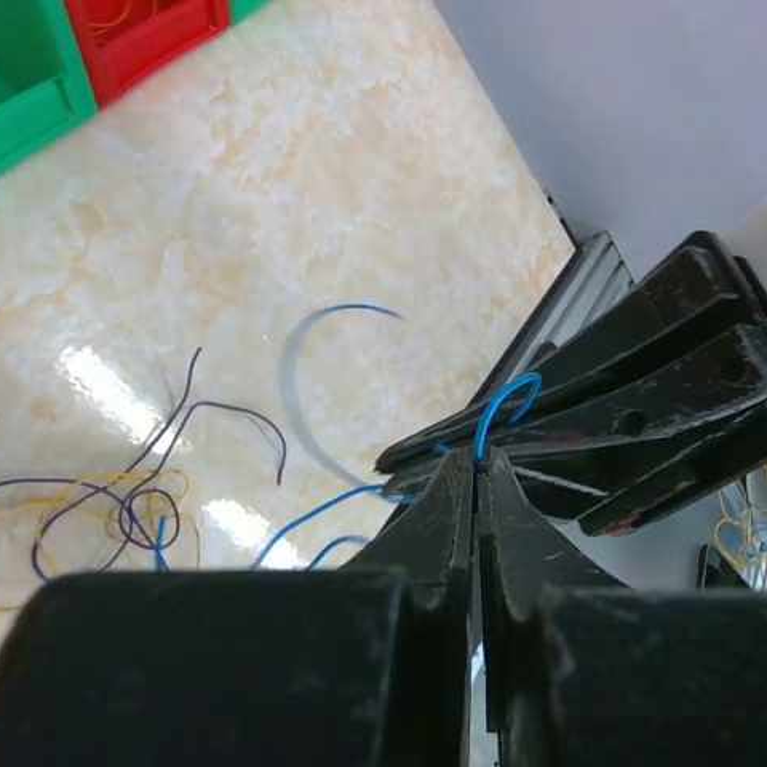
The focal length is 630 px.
Looking at the green bin near <23, 91>, you'd find the gripper off to the right in this shot.
To line the red bin near <130, 39> up with the gripper, the robot's other arm would have to move it in this image to the right.
